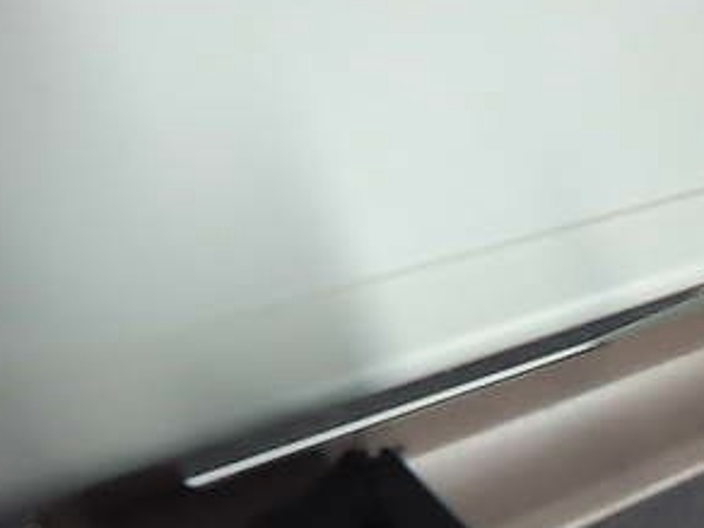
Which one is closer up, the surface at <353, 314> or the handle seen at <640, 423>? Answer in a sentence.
Comparing the surface at <353, 314> and the handle seen at <640, 423>, the smaller distance from the camera belongs to the surface at <353, 314>.

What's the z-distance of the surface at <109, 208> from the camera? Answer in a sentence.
Measured from the camera, the surface at <109, 208> is 12.2 cm away.

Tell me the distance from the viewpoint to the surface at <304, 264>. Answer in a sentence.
The surface at <304, 264> lies at roughly 13.0 cm from the camera.

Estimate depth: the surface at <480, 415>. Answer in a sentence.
Seen from the camera, the surface at <480, 415> lies at a depth of 15.0 cm.

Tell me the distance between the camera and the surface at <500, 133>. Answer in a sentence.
In this image, the depth of the surface at <500, 133> is roughly 15.0 cm.

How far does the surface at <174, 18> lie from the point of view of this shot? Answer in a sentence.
From the viewpoint of this photo, the surface at <174, 18> is 13.4 cm away.

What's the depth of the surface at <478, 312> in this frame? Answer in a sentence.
The estimated depth of the surface at <478, 312> from the camera is 13.9 cm.

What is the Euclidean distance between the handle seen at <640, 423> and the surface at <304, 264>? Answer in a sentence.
The vector from the handle seen at <640, 423> to the surface at <304, 264> has a length of 6.2 cm.

